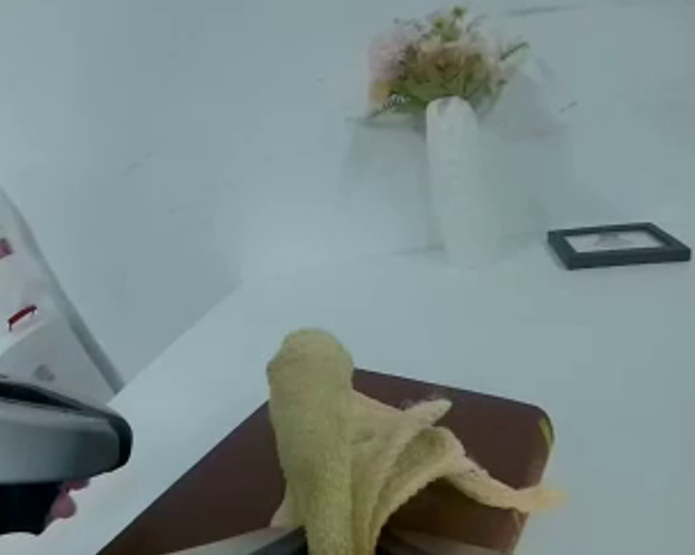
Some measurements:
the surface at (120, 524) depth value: 194 mm.
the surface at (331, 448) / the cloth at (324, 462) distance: 5 mm.
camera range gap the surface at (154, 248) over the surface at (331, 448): 642 mm.
